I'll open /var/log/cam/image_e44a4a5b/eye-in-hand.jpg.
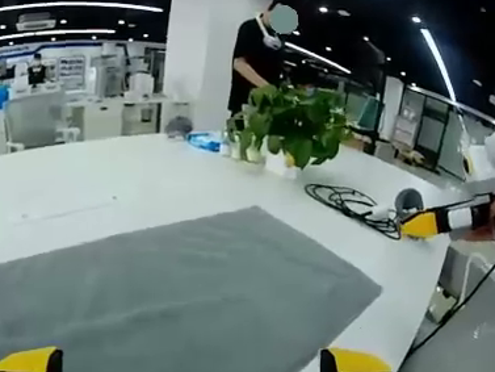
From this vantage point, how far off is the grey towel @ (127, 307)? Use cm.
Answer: 28.9 cm
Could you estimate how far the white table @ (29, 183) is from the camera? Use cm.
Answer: 55.5 cm
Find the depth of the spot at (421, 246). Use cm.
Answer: 62.6 cm
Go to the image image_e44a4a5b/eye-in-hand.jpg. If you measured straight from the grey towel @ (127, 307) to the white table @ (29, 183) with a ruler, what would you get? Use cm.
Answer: 51.8 cm
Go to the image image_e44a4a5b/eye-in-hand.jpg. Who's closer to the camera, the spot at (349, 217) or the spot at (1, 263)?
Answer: the spot at (1, 263)
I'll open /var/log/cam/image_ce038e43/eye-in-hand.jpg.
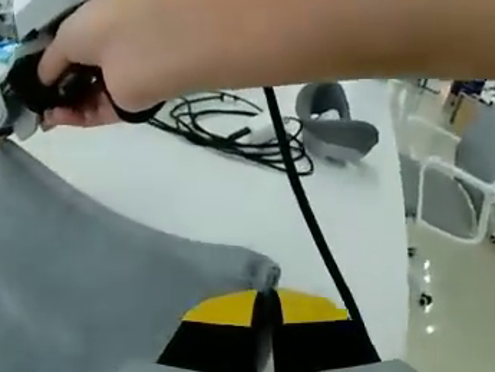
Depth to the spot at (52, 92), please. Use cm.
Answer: 15.1 cm
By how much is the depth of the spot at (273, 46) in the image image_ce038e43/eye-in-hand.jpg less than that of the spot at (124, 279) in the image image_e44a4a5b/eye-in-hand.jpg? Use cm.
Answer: 25.2 cm
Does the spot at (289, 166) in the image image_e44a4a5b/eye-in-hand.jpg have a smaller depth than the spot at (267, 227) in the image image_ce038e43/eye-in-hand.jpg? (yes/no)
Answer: no
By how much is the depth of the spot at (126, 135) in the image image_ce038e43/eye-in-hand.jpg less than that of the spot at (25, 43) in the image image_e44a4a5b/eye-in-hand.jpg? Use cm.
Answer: 377.3 cm
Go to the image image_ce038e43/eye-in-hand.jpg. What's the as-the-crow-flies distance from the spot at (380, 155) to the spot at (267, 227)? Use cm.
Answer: 34.2 cm
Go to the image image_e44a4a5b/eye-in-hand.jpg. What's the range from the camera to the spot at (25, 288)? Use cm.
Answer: 26.2 cm
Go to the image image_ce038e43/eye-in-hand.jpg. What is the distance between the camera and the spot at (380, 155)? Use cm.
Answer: 53.2 cm
